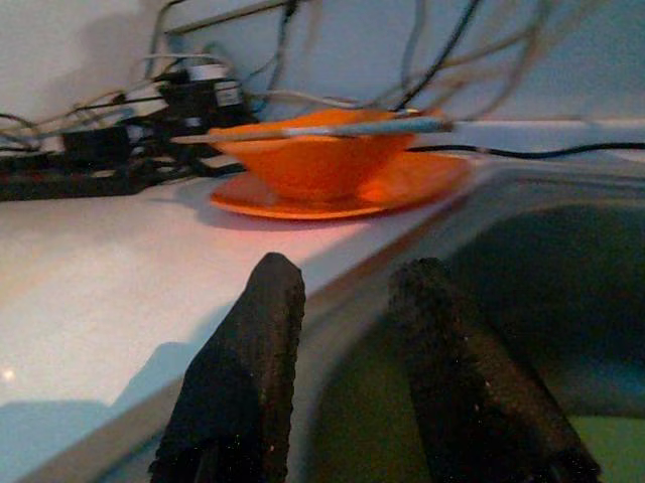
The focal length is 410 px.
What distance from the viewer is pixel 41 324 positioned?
21.5 centimetres

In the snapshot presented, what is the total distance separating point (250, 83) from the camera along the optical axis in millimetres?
662

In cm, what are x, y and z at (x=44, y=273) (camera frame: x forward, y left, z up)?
(27.5, 18.9, -2.4)

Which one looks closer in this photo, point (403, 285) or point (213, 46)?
point (403, 285)

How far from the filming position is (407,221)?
30.4cm

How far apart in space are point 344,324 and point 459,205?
0.584 ft

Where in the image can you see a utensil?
(323, 127)

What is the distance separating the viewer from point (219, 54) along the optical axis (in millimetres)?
698

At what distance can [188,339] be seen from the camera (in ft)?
0.628

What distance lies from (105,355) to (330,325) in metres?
0.104

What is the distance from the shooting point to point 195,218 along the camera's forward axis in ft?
1.157

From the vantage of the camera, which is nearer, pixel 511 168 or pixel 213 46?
pixel 511 168

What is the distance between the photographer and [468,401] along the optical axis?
64 mm

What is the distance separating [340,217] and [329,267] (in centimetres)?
7.7

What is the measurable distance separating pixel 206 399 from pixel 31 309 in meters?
0.226

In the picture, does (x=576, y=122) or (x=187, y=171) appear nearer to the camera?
(x=576, y=122)

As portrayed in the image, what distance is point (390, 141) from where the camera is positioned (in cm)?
28.8

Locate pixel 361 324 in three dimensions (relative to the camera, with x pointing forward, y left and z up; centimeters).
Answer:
(20.2, -1.9, -4.3)
